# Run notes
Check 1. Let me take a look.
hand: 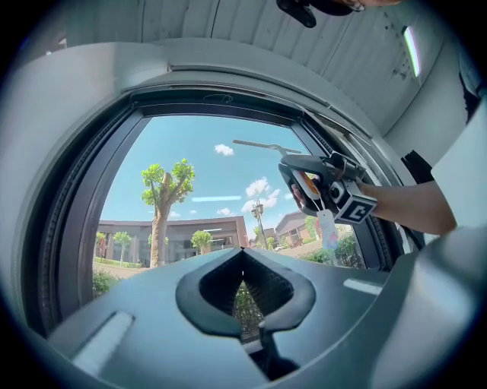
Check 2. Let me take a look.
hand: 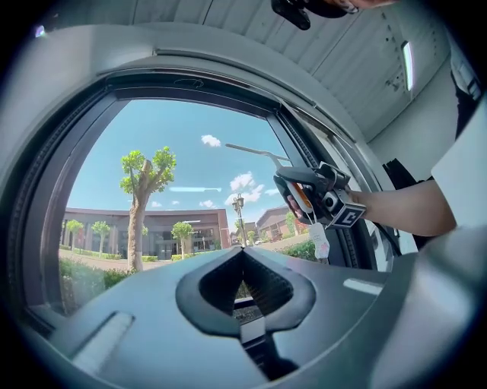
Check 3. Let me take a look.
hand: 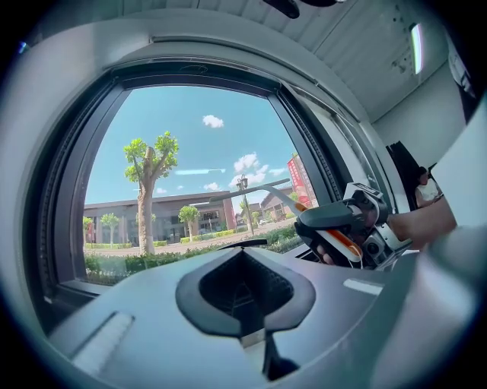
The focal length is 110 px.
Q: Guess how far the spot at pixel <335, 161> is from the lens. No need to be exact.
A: 13 inches
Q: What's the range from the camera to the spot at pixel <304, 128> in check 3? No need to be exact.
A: 15 inches
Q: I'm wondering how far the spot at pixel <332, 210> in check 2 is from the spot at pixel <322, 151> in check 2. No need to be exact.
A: 11 inches
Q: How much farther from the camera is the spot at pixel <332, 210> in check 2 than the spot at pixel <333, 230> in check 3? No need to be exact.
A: 2 inches
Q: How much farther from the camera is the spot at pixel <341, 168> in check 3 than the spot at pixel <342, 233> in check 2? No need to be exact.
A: 3 inches
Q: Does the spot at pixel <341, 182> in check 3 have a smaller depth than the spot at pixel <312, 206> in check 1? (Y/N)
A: N
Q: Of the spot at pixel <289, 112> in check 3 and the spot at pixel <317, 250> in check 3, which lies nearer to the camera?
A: the spot at pixel <317, 250> in check 3
